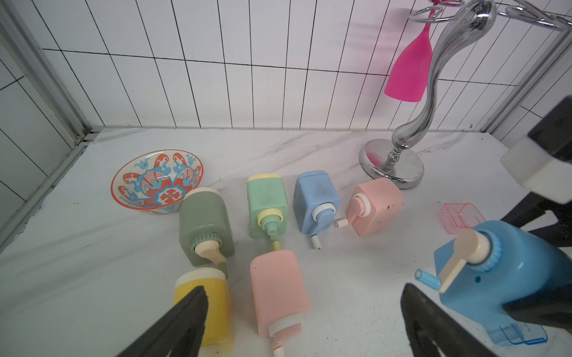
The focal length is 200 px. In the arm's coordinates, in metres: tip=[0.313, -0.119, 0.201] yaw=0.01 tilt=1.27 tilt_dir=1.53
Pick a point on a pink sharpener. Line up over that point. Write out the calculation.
Pink sharpener: pixel (278, 288)
Spot straight below the gripper: (275, 343)
Offset right in the picture ≈ -0.001 m
Offset up in the picture ≈ 0.039 m
Picture right, in the arm's axes = (cos(yaw), sin(yaw)) = (cos(0.01), sin(0.01)) = (1.000, 0.010)
Picture up, in the arm's axes = (-sin(yaw), cos(yaw)) = (-0.010, 1.000)
Move = offset right * picture right + offset up * picture up = -0.001 * (1.000, 0.010) + 0.039 * (-0.010, 1.000) = (-0.001, 0.039) m
Goal = tip + move = (0.313, -0.119) + (-0.001, 0.039) = (0.312, -0.080) m
Distance to move = sqrt((-0.001)^2 + 0.039^2) = 0.039 m
Lined up before the move (within 0.02 m)? 0.039 >= 0.02, so no
